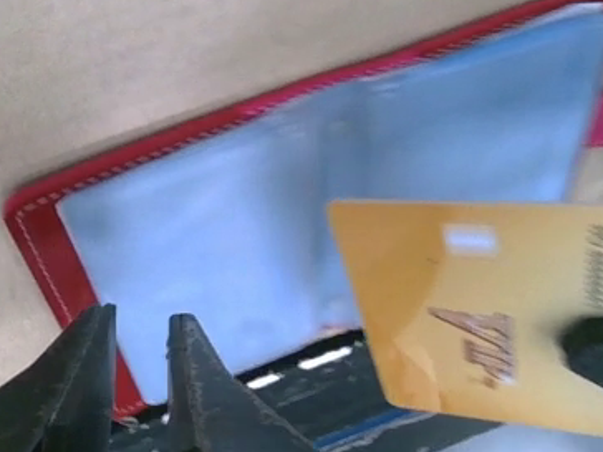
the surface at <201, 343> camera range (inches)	4.7
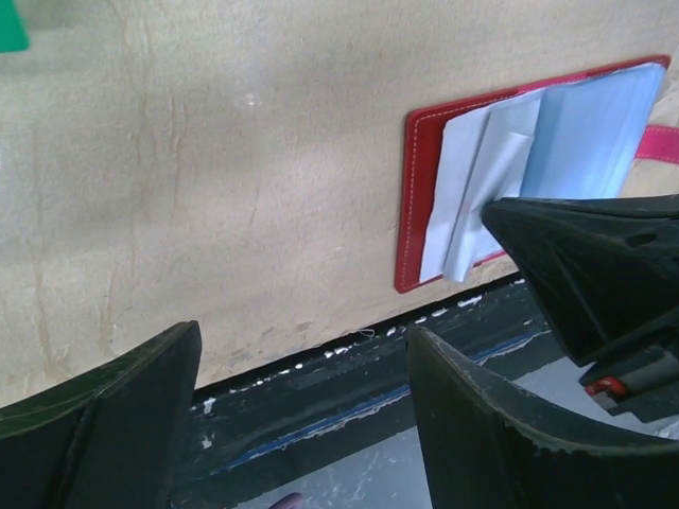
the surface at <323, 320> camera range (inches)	9.6
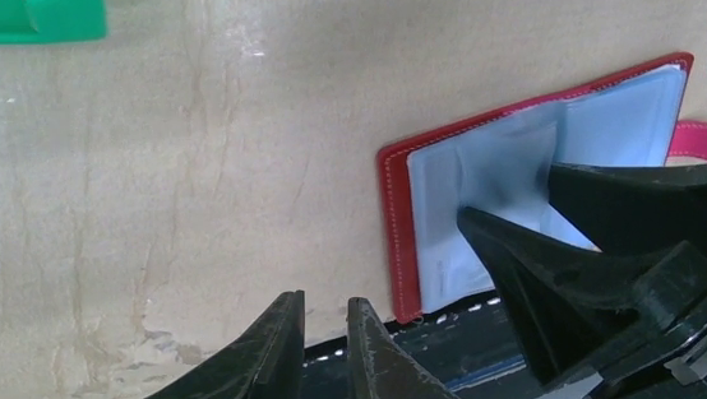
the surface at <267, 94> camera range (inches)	7.5
